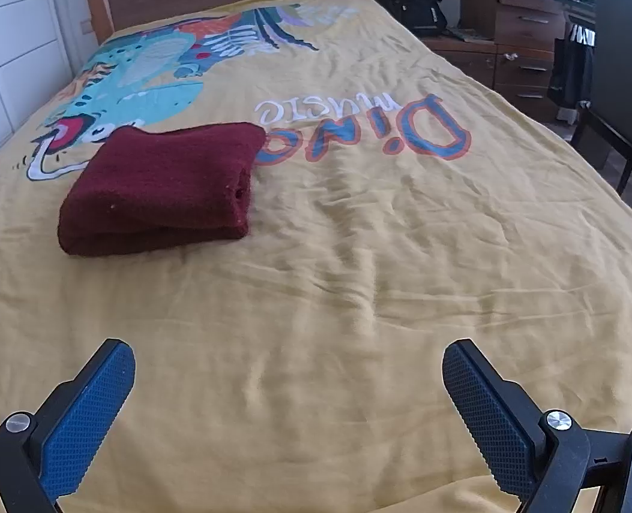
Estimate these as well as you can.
The estimated depth of the garment at (164,190) from the camera is 0.406 metres.
Measured from the camera, the bedspread at (359,274) is 0.388 metres away.
The spot at pixel (95,401) sits 0.079 metres from the camera.
In this image, the depth of the spot at pixel (123,322) is roughly 0.360 metres.
The scene depth at the spot at pixel (284,147) is 0.592 metres.
The estimated depth of the spot at pixel (237,177) from the camera is 0.414 metres.
Along the camera's viewing axis, the spot at pixel (442,262) is 0.392 metres out.
Along the camera's viewing axis, the spot at pixel (471,219) is 0.433 metres out.
